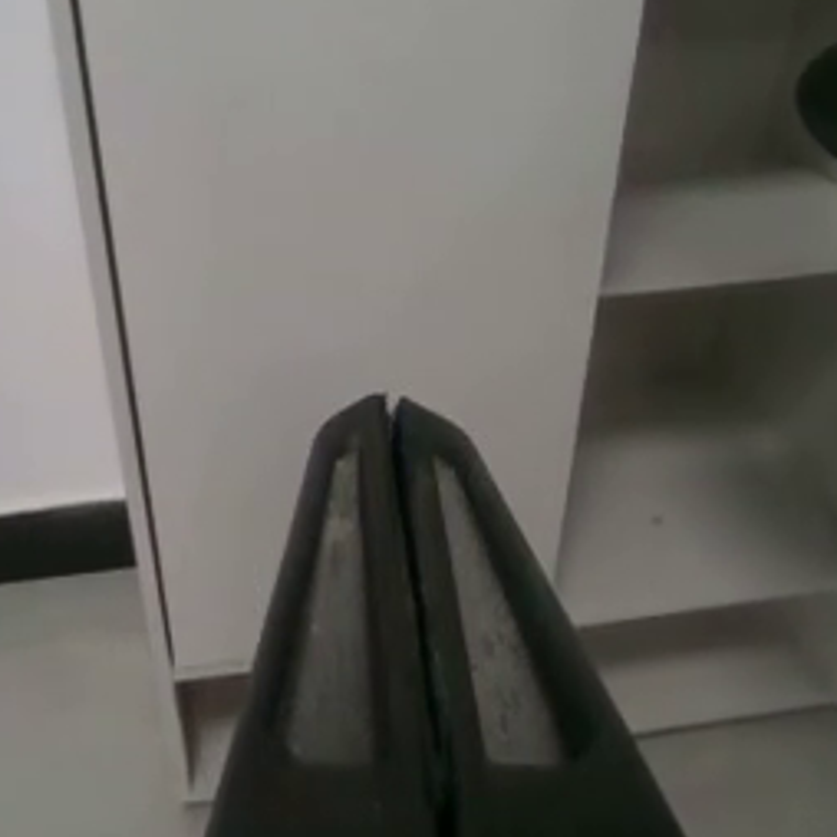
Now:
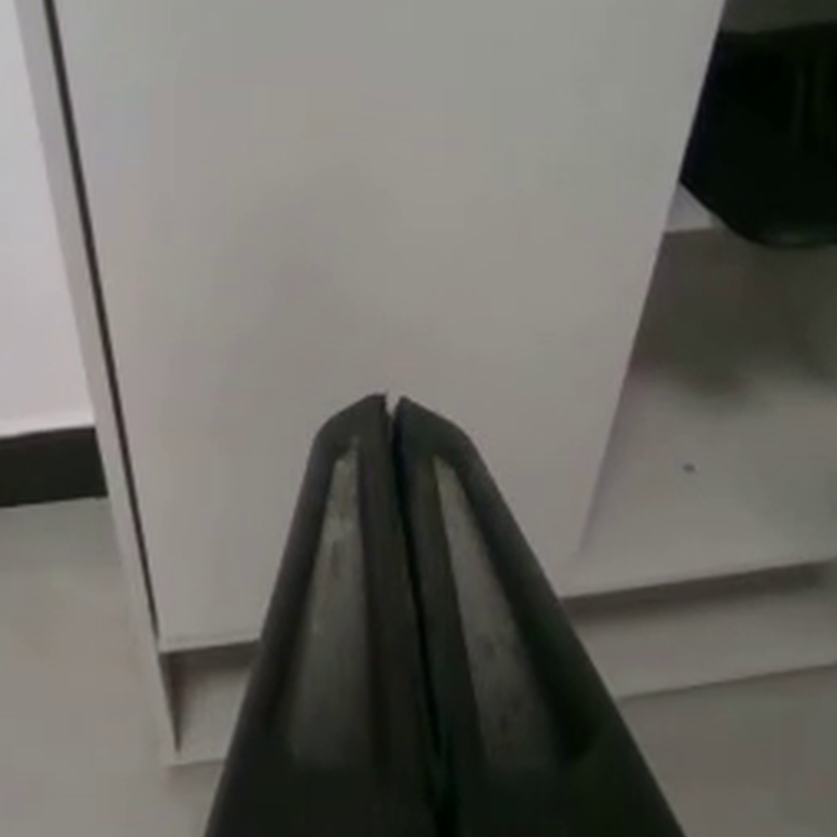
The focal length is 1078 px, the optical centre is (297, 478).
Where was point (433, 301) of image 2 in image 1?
[412, 343]
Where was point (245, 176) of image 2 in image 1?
[253, 234]
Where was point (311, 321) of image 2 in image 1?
[309, 360]
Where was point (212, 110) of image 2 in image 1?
[227, 179]
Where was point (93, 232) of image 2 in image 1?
[130, 280]
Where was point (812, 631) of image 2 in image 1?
[783, 677]
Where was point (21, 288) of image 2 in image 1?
[55, 373]
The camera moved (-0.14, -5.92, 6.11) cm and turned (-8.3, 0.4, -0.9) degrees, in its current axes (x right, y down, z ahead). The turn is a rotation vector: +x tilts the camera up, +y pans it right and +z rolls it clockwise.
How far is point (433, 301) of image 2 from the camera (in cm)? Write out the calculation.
Same point in image 1: (412, 343)
Lens distortion: small
Without the rotation = (412, 343) rotated by (8.3, -0.4, 0.9) degrees = (411, 182)
Shift in y = 182 - 301 = -119 px
Pixels from centre = 182 - 478 = -296 px
Depth = (focal length * move down - pixels from centre * move ahead) / shift = (1078 * (-5.92) - (-296) * 6.11) / (-119) = (-6381.76 - (-1808.56)) / (-119) = -4573.2 / (-119) = 38.4 cm
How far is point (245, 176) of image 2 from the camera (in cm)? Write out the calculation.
Same point in image 1: (253, 234)
Lens distortion: small
Without the rotation = (253, 234) rotated by (8.3, -0.4, 0.9) degrees = (249, 62)
Shift in y = 62 - 176 = -114 px
Pixels from centre = 62 - 478 = -416 px
Depth = (focal length * move down - pixels from centre * move ahead) / shift = (1078 * (-5.92) - (-416) * 6.11) / (-114) = (-6381.76 - (-2541.76)) / (-114) = -3840 / (-114) = 33.7 cm
